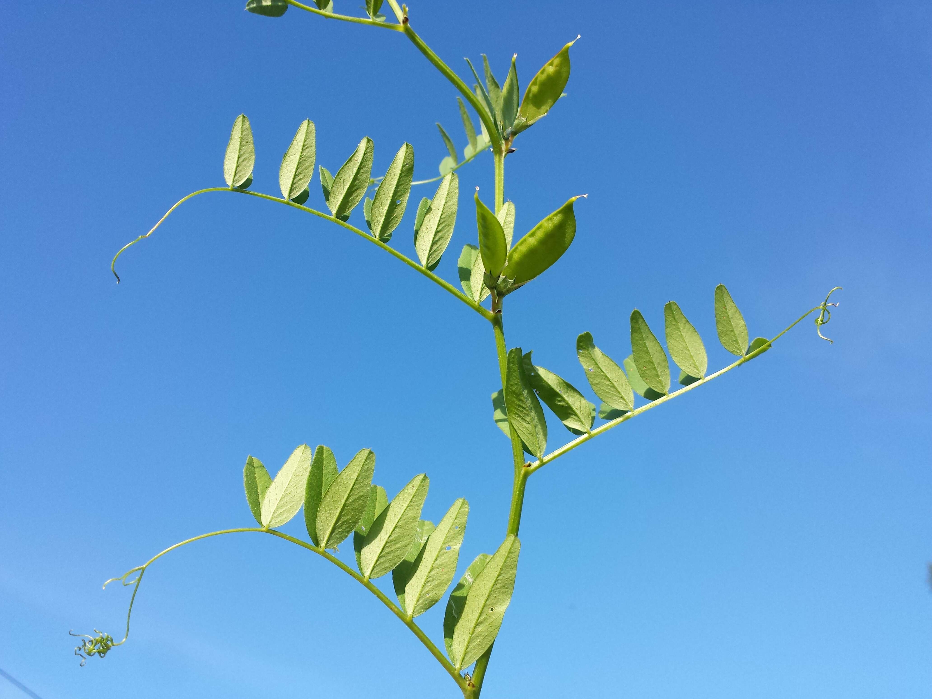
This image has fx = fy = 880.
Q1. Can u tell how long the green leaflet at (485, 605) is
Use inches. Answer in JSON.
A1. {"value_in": 0.9}

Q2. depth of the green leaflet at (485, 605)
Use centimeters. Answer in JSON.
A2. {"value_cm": 14.4}

